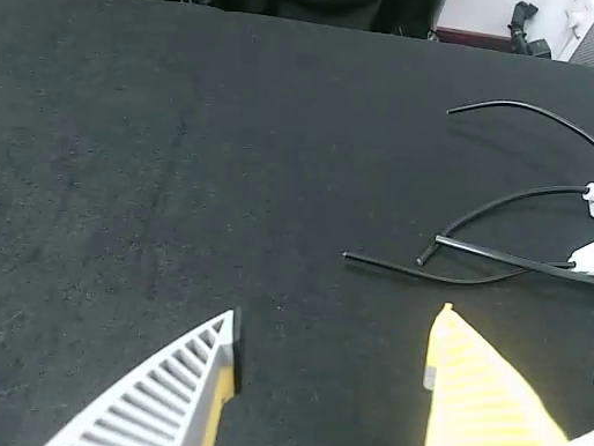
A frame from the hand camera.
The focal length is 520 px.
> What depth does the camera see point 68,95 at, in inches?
approximately 13in
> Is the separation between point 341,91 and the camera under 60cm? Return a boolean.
true
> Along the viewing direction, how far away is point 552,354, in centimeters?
approximately 27cm
